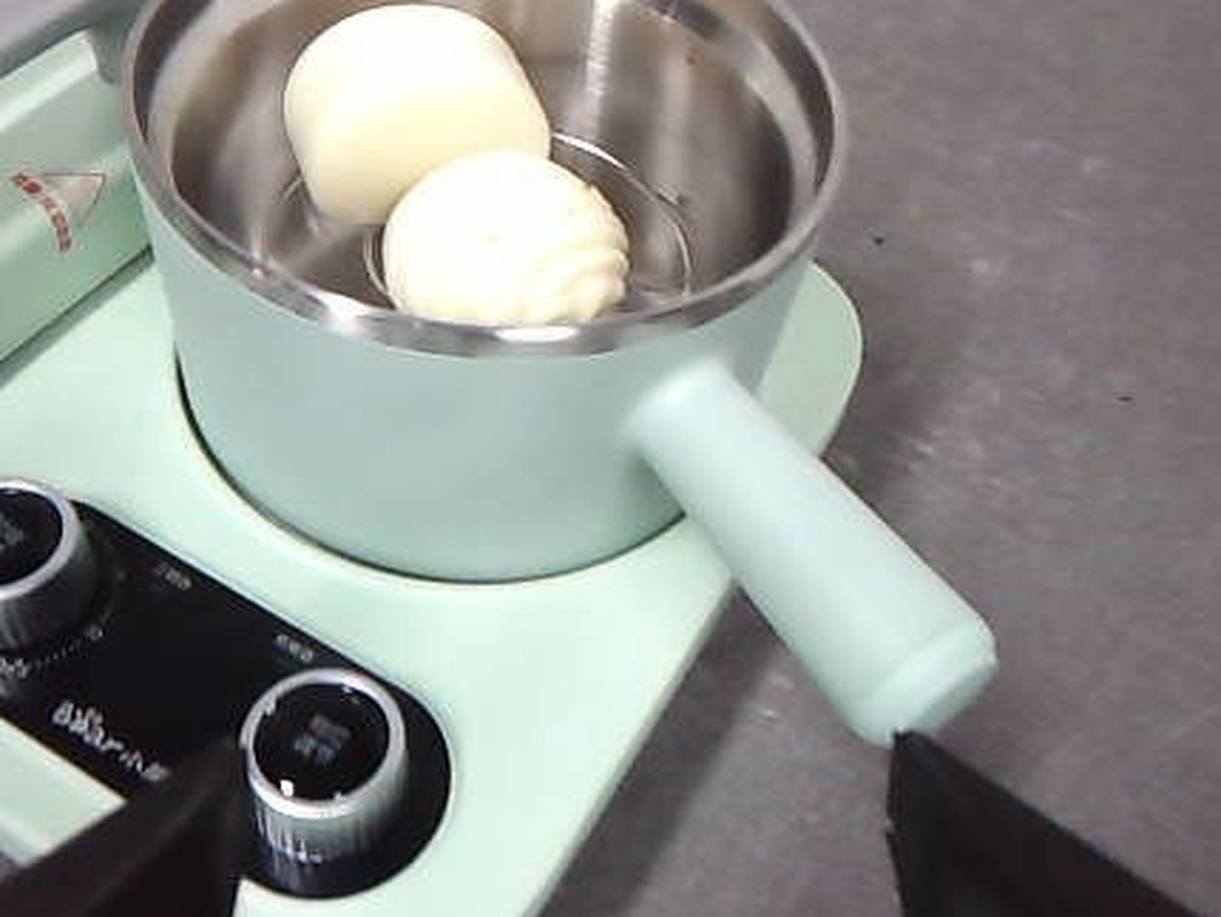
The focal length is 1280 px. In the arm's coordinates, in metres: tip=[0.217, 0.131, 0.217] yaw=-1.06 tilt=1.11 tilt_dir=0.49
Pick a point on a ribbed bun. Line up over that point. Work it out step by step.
Ribbed bun: at (504, 239)
Spot straight below the gripper: below the picture
Offset right in the picture ~ -0.012 m
Offset up in the picture ~ 0.166 m
Picture right, in the arm's axes = (cos(yaw), sin(yaw)) = (cos(-1.06), sin(-1.06)) = (0.489, -0.872)
Picture up, in the arm's axes = (-sin(yaw), cos(yaw)) = (0.872, 0.489)
Move = offset right * picture right + offset up * picture up = -0.012 * (0.489, -0.872) + 0.166 * (0.872, 0.489) = (0.139, 0.092) m
New position = tip + move = (0.217, 0.131) + (0.139, 0.092) = (0.356, 0.223) m
Distance to move = sqrt(0.139**2 + 0.092**2) = 0.167 m
Lined up to begin with (within 0.02 m)? 0.167 >= 0.02, so no
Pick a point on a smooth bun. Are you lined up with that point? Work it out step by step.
Smooth bun: at (410, 100)
Spot straight below the gripper: below the picture
Offset right in the picture ~ -0.036 m
Offset up in the picture ~ 0.208 m
Picture right, in the arm's axes = (cos(yaw), sin(yaw)) = (cos(-1.06), sin(-1.06)) = (0.489, -0.872)
Picture up, in the arm's axes = (-sin(yaw), cos(yaw)) = (0.872, 0.489)
Move = offset right * picture right + offset up * picture up = -0.036 * (0.489, -0.872) + 0.208 * (0.872, 0.489) = (0.164, 0.133) m
New position = tip + move = (0.217, 0.131) + (0.164, 0.133) = (0.381, 0.264) m
Distance to move = sqrt(0.164**2 + 0.133**2) = 0.211 m
Lined up (within 0.02 m)? 0.211 >= 0.02, so no
